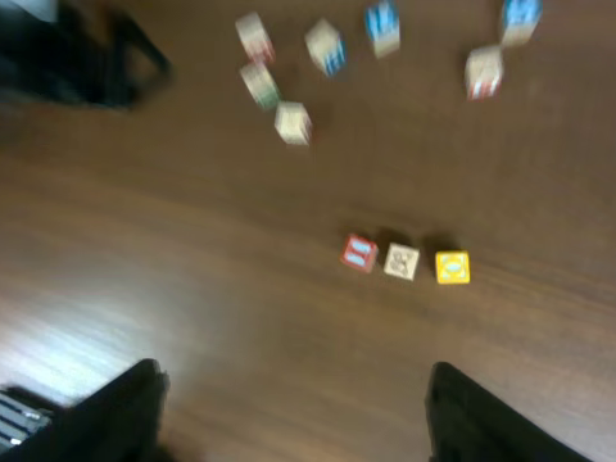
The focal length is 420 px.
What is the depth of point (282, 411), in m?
0.48
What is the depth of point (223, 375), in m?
0.51
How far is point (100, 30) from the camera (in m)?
0.29
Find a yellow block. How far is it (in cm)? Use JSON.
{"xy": [452, 261], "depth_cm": 42.2}
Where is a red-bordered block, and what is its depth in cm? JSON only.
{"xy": [361, 252], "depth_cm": 45.2}
